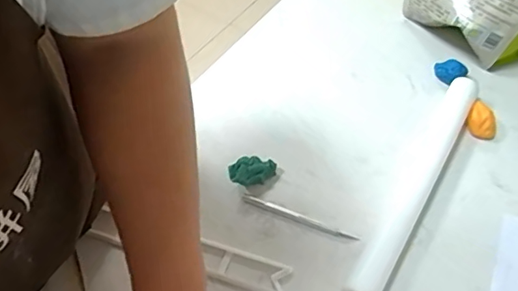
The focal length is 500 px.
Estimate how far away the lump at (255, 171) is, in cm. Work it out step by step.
Edges: (227, 171), (277, 169)
Actual span parallel to the image plane ≈ 5.8 cm
Span in pixels = √((277 − 227)² + (171 − 169)²) = 50 px
Distance from the camera = focal length × actual span ÷ span in pixels = 500 × 5.8 ÷ 50 = 58.0 cm
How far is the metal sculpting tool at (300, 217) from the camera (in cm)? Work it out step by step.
Edges: (242, 196), (357, 241)
Actual span parallel to the image plane ≈ 13.8 cm
Span in pixels = √((357 − 242)² + (241 − 196)²) = 123 px
Distance from the camera = focal length × actual span ÷ span in pixels = 500 × 13.8 ÷ 123 = 56.1 cm
